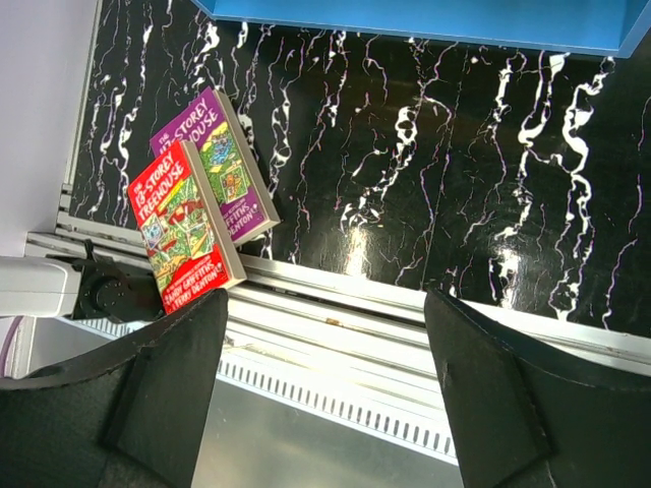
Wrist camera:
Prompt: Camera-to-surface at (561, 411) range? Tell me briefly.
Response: It's about 2.5 inches away.

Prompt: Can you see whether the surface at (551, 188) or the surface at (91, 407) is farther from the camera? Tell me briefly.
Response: The surface at (551, 188) is deeper.

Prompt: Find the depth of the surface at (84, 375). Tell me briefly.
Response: Roughly 2.8 inches.

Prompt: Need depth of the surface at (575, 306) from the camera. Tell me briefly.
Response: 15.1 inches.

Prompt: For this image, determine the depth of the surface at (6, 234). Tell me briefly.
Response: I'd estimate 26.1 inches.

